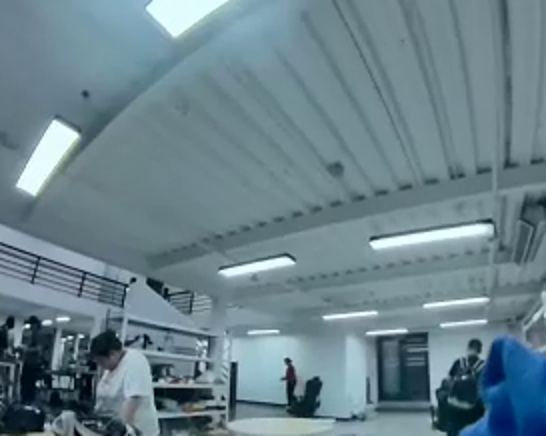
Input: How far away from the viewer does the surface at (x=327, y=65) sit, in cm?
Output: Roughly 162.3 centimeters
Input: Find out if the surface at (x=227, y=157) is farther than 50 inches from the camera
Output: Yes
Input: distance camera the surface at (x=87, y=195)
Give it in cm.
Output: Roughly 300.9 centimeters
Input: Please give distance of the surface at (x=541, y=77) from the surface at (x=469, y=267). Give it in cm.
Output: Roughly 252.2 centimeters
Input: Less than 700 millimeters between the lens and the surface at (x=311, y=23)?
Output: No
